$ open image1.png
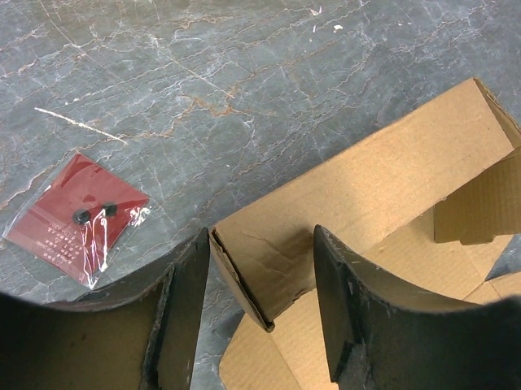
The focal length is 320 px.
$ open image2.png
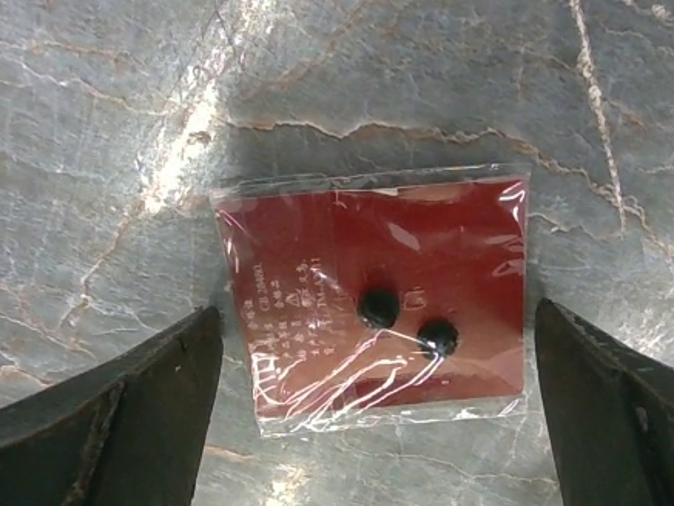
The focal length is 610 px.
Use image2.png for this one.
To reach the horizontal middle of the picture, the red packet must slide left.
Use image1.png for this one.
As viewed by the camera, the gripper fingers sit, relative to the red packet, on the right.
